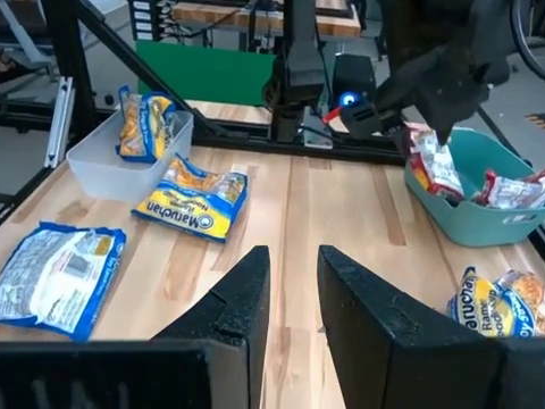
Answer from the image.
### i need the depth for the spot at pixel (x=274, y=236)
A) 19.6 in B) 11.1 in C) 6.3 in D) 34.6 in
A

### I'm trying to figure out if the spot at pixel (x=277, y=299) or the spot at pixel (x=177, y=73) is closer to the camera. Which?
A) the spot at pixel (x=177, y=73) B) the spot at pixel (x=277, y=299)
B

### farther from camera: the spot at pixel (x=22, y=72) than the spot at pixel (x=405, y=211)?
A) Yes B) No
A

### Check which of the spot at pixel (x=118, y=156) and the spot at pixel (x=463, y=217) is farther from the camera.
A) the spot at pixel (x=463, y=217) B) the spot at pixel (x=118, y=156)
B

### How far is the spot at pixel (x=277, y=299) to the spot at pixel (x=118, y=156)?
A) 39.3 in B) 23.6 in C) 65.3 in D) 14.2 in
D

